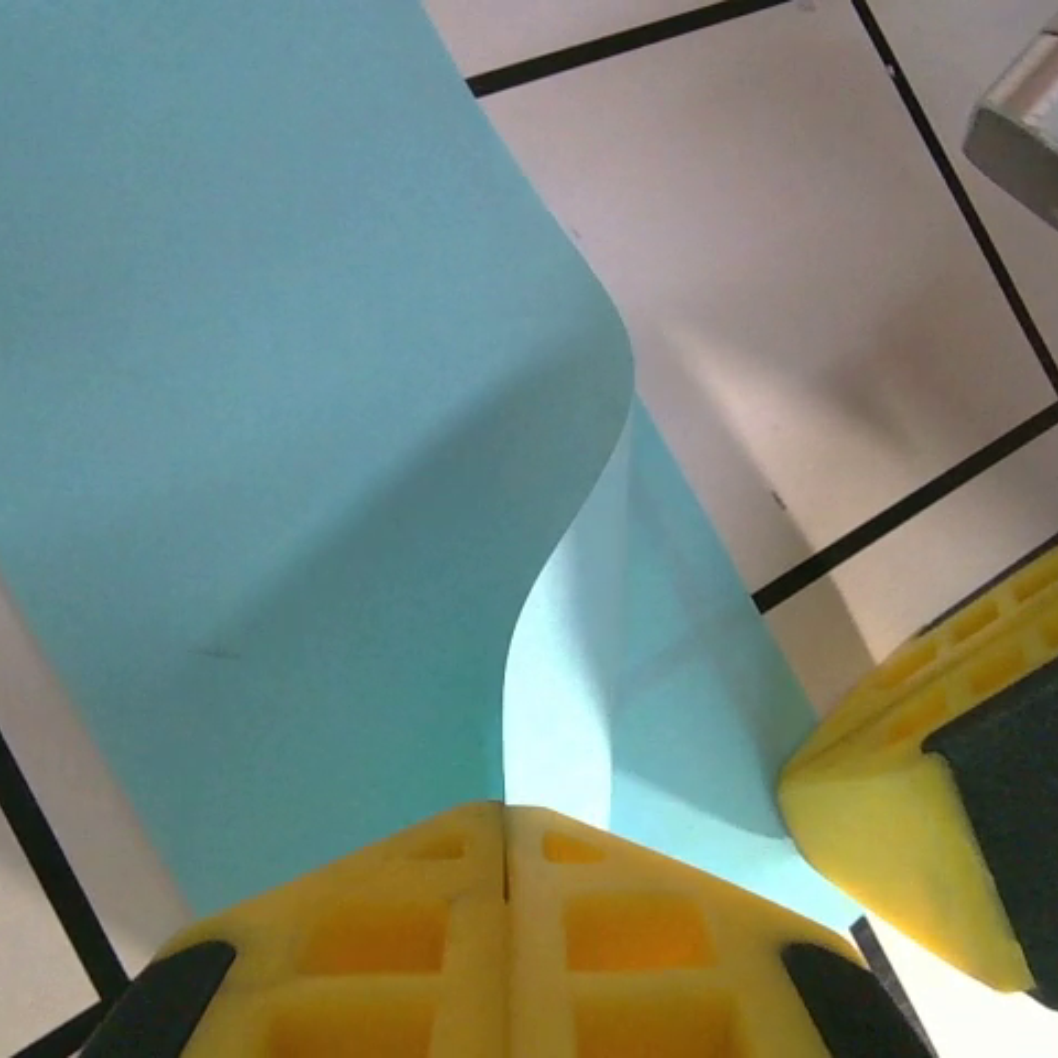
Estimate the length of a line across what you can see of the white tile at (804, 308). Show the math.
True size ≈ 9.5 cm
Endpoints: (660, 44), (905, 491)
Size in the image = √((905 − 660)² + (491 − 44)²) = 510 px
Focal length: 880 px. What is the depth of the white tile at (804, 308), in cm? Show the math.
Distance = focal length × true size ÷ size in the image = 880 × 9.5 ÷ 510 = 16.4 cm
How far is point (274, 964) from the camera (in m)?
0.062
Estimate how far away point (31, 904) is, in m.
0.109
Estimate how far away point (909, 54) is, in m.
0.180
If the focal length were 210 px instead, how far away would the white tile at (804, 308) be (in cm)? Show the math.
Distance = focal length × true size ÷ size in the image = 210 × 9.5 ÷ 510 = 3.9 cm
